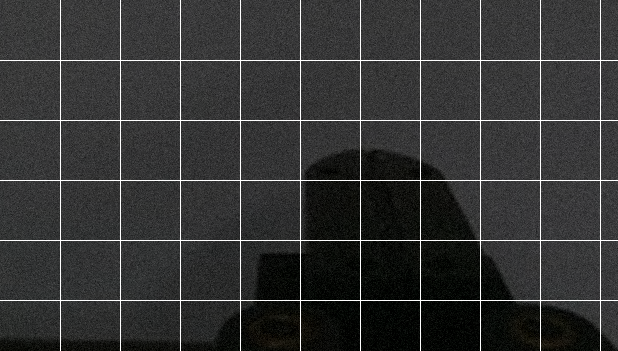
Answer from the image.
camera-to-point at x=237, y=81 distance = 13 cm
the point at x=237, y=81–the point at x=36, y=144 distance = 4 cm
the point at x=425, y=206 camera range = 9 cm
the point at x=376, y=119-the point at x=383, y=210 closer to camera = the point at x=383, y=210
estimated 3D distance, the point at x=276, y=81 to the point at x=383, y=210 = 5 cm
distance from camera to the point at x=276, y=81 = 13 cm
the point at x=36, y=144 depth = 13 cm
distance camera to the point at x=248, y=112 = 13 cm
